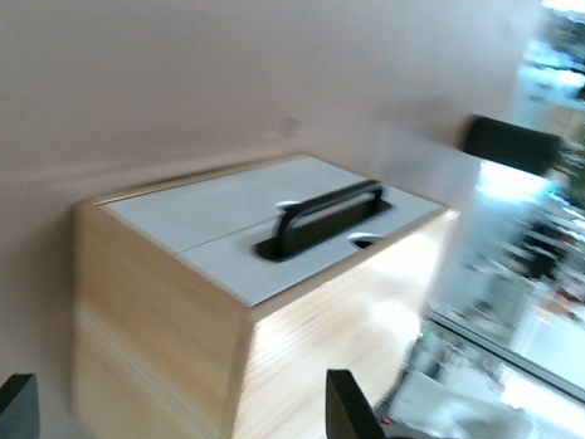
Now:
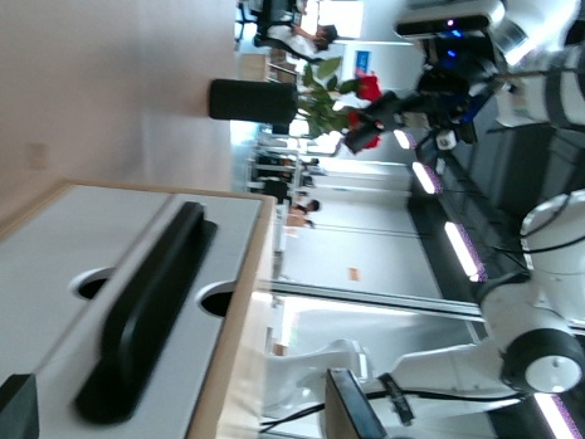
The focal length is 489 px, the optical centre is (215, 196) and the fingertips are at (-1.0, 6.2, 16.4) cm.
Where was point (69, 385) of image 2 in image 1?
[256, 239]
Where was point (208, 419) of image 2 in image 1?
[318, 279]
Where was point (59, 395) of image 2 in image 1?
[249, 241]
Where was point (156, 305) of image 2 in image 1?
[320, 225]
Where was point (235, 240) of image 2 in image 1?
[400, 219]
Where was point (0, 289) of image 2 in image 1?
[237, 191]
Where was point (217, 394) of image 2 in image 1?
[331, 273]
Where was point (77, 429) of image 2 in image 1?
[251, 256]
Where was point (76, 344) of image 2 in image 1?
[267, 226]
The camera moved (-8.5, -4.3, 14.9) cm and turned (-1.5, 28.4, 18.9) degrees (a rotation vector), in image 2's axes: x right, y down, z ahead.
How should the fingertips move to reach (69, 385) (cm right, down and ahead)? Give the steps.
In image 1: (256, 239)
Lens distortion: small
Without the rotation = (256, 239) rotated by (1.5, -28.4, -18.9) degrees = (18, 255)
Parallax in y = 255 - 385 = -130 px
Pixels from centre = 255 - 196 = 59 px
Depth = (focal length * move down - pixels from centre * move ahead) / parallax = (489 * (-4.3) - 59 * 14.9) / (-130) = (-2102.7 - 879.1) / (-130) = -2981.8 / (-130) = 22.9 cm
Right of the camera = (x - centre x) * depth / focal length = (69 - 215) * 22.9 / 489 = -6.8 cm
Down from the camera = (y - centre y) * depth / focal length = (385 - 196) * 22.9 / 489 = 8.9 cm
Offset = (right, down, depth) - fingertips = (-6.8, 8.9, 22.9) - (-1.0, 6.2, 16.4) = (-5.8, 2.7, 6.5) cm
Would closing now pinch that exact spot? no
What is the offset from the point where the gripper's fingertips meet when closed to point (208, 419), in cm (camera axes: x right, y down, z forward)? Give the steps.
In image 1: (318, 279)
Lens distortion: small
Without the rotation = (318, 279) rotated by (1.5, -28.4, -18.9) degrees = (95, 269)
Parallax in y = 269 - 419 = -150 px
Pixels from centre = 269 - 196 = 73 px
Depth = (focal length * move down - pixels from centre * move ahead) / parallax = (489 * (-4.3) - 73 * 14.9) / (-150) = (-2102.7 - 1087.7) / (-150) = -3190.4 / (-150) = 21.3 cm
Right of the camera = (x - centre x) * depth / focal length = (208 - 215) * 21.3 / 489 = -0.3 cm
Down from the camera = (y - centre y) * depth / focal length = (419 - 196) * 21.3 / 489 = 9.7 cm
Offset = (right, down, depth) - fingertips = (-0.3, 9.7, 21.3) - (-1.0, 6.2, 16.4) = (0.7, 3.5, 4.9) cm
Would closing now pinch that exact spot? no
